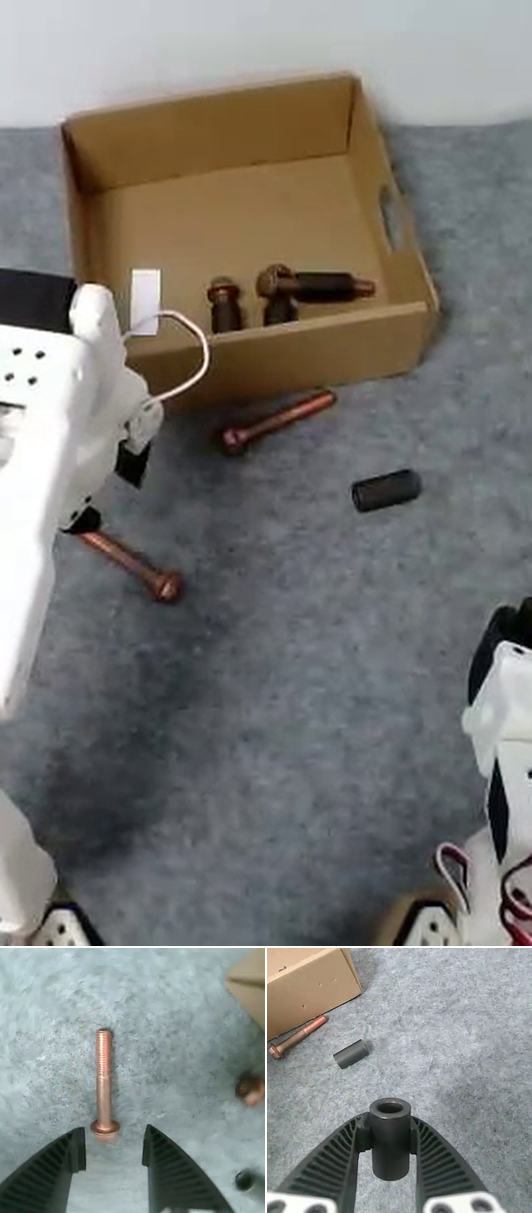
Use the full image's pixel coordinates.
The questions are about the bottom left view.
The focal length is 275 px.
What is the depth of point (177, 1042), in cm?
17.3
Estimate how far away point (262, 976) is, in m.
0.12
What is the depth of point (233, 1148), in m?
0.21
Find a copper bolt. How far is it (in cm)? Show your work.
Pixel: (103, 1082)
Opposite edges: (104, 1028), (104, 1141)
Span in pixels = 1141 - 1028 = 113 px
True span ≈ 7.8 cm
Depth = focal length * true span / span in pixels = 275 * 7.8 / 113 = 19.0 cm
